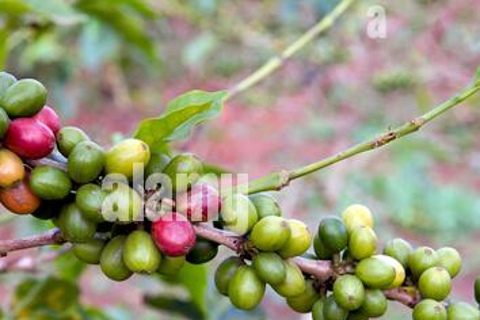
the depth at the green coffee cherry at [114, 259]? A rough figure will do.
About 38 centimeters

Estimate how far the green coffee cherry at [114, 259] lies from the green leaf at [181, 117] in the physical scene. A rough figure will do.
About 5 centimeters

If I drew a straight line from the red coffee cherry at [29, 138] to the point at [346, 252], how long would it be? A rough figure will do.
About 12 centimeters

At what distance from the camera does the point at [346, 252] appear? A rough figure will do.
About 40 centimeters

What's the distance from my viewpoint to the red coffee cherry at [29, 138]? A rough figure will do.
About 37 centimeters

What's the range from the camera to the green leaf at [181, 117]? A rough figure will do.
About 39 centimeters

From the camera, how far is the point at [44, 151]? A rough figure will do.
About 37 centimeters

